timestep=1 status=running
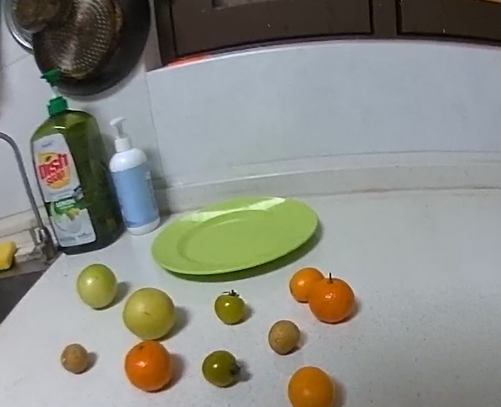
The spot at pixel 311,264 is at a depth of 44.2cm.
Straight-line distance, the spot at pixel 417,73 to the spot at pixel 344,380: 49.6cm.
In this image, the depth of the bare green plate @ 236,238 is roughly 53.5cm.
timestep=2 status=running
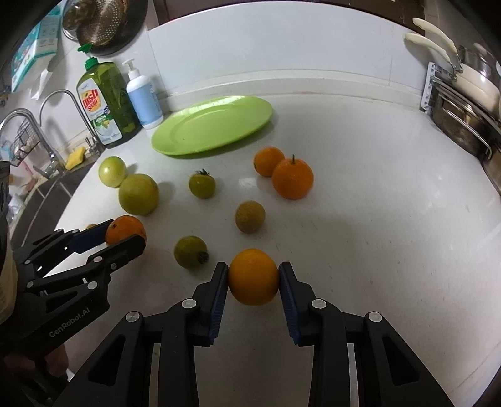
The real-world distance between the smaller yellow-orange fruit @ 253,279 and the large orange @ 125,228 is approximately 11.5cm.
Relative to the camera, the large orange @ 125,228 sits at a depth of 13.8cm.
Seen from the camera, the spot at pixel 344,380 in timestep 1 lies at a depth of 26.9cm.
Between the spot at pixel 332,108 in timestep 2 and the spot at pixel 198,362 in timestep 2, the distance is 44.1cm.
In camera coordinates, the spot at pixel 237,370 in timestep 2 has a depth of 10.5cm.
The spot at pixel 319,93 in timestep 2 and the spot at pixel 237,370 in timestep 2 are 52.1cm apart.
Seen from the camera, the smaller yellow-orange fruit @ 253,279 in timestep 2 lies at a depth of 10.4cm.
